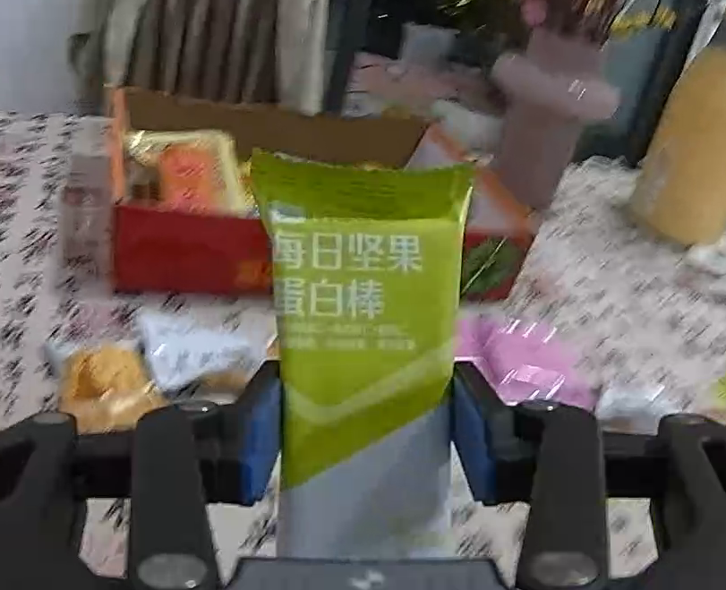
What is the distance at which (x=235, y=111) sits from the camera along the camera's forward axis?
615mm

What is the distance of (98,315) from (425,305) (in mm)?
339

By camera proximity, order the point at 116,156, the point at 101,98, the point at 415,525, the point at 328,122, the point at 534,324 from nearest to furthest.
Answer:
the point at 415,525, the point at 116,156, the point at 534,324, the point at 328,122, the point at 101,98

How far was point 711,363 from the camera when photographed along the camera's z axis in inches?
21.91

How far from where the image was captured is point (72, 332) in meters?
0.395

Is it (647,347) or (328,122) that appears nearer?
(647,347)

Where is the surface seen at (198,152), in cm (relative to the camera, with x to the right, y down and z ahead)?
(-13.8, -11.7, 53.9)

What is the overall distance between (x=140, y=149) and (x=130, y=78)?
94.1cm

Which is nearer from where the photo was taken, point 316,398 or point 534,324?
point 316,398

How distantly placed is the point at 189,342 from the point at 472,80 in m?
3.764

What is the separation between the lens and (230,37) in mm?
1363

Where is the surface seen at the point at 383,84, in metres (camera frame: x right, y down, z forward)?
(0.110, -1.123, 3.470)

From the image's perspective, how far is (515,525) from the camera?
0.357 m

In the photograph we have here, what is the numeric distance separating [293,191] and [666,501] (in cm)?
8.9

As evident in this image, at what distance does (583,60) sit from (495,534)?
1.739ft

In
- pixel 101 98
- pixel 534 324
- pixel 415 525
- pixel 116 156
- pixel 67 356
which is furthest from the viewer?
pixel 101 98

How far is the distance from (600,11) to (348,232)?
25.74 inches

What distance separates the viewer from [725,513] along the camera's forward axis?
6.7 centimetres

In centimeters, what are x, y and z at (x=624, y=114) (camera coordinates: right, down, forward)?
(117.8, -78.9, 277.1)

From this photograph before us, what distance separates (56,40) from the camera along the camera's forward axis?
5.505ft

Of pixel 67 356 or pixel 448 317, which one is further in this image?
pixel 67 356

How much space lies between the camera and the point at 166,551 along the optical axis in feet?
0.217

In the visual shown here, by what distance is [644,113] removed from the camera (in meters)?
2.750
